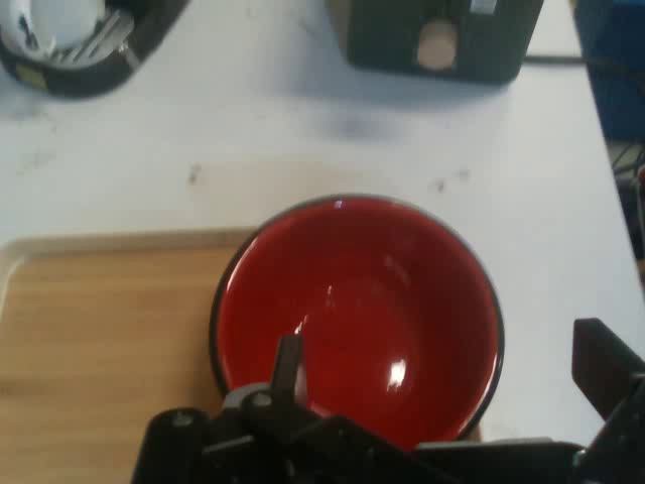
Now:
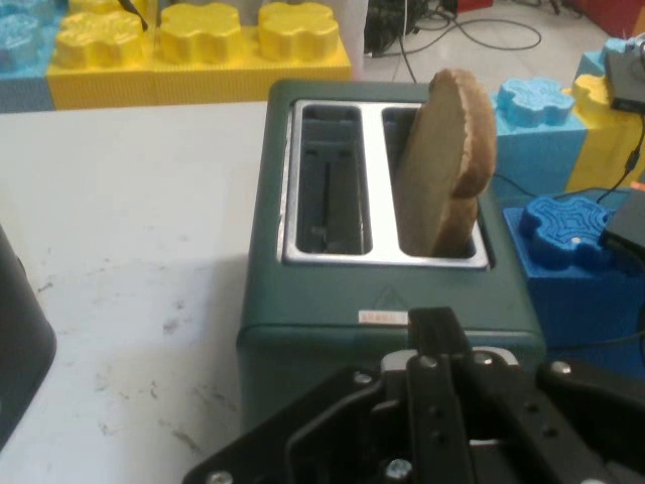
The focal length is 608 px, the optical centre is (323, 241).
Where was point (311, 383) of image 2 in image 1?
out of view
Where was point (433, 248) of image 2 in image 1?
out of view
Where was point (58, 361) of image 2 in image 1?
out of view
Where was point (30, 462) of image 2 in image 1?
[199, 28]
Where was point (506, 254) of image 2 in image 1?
out of view
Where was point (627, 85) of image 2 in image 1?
out of view
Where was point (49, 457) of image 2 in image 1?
[211, 27]
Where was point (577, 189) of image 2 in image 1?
out of view
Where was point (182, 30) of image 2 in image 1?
out of view
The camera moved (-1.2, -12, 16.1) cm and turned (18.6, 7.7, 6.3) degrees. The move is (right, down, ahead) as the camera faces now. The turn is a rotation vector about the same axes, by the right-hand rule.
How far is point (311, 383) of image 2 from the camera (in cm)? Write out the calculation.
Same point in image 1: out of view, so can't triangulate
Depth by eye ≈ 25.4 cm
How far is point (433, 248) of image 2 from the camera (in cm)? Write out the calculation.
Same point in image 1: out of view, so can't triangulate
Depth by eye ≈ 28.8 cm
